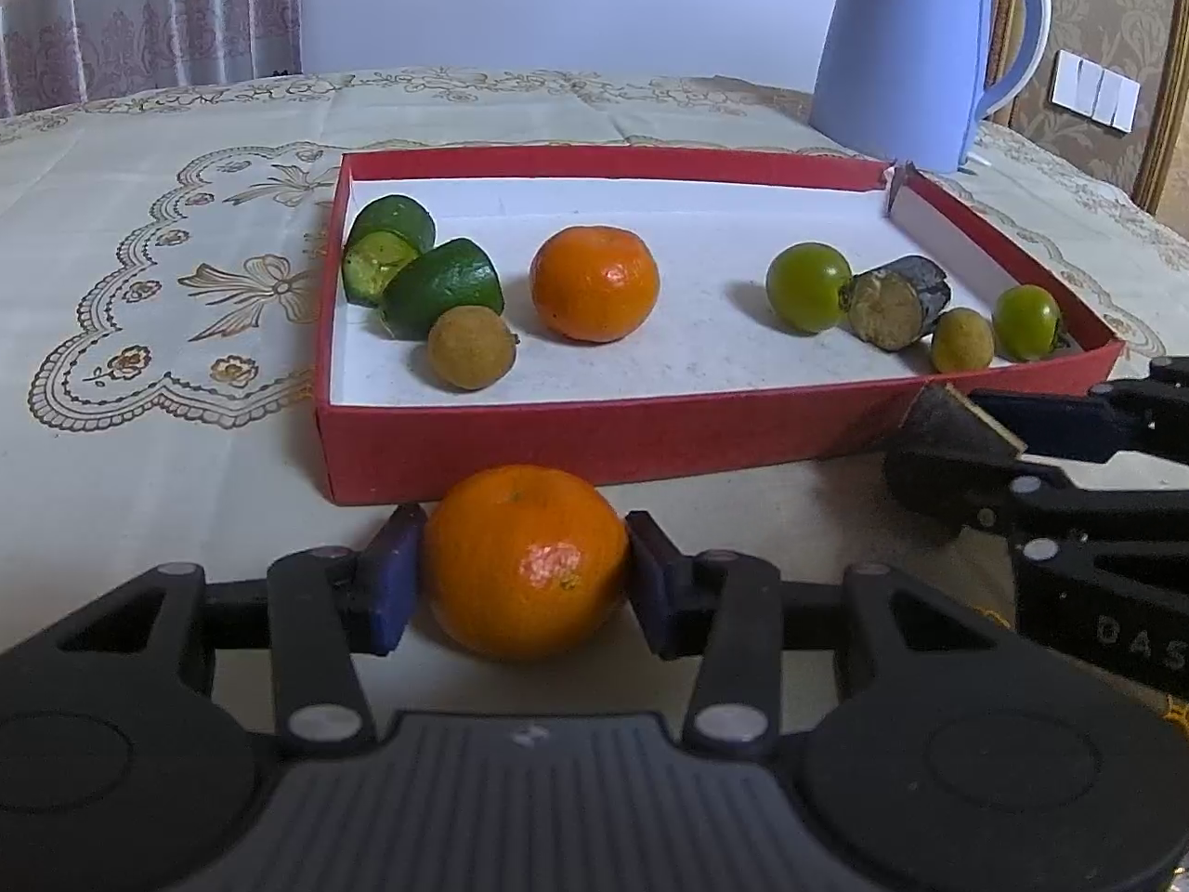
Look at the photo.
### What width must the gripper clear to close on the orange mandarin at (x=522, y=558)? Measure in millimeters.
about 38 mm

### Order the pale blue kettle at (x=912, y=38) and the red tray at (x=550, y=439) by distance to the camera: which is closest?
the red tray

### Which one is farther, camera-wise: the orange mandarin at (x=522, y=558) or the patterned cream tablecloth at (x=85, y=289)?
the patterned cream tablecloth

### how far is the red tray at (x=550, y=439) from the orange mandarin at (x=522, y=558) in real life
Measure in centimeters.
about 5.2 cm

